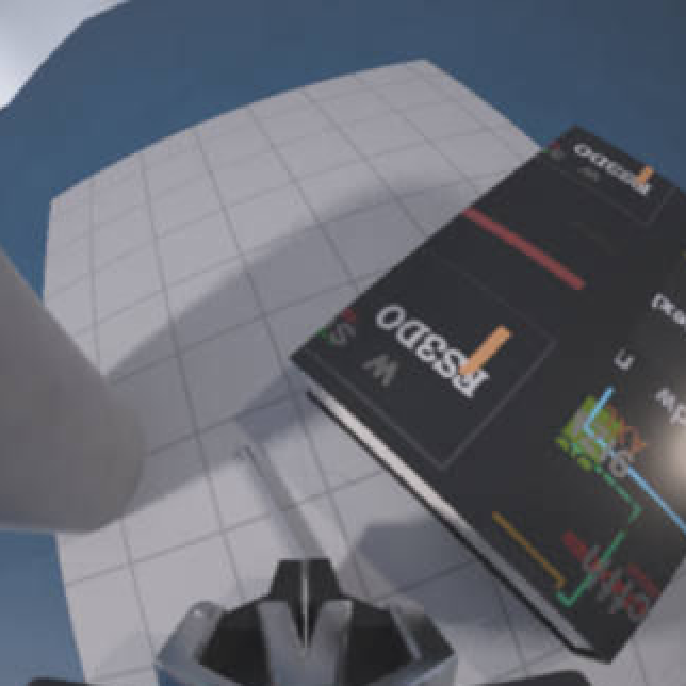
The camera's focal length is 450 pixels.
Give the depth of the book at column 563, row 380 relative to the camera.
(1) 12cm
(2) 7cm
(1) 12cm

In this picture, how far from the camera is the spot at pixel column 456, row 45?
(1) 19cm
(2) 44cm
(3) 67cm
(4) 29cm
(4) 29cm

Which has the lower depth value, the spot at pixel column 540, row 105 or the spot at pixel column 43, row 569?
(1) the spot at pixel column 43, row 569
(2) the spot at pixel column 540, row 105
(1) the spot at pixel column 43, row 569

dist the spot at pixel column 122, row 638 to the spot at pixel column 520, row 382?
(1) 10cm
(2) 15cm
(2) 15cm

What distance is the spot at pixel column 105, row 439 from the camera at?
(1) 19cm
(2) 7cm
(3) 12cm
(3) 12cm

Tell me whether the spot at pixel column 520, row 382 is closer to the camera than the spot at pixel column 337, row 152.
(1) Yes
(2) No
(1) Yes

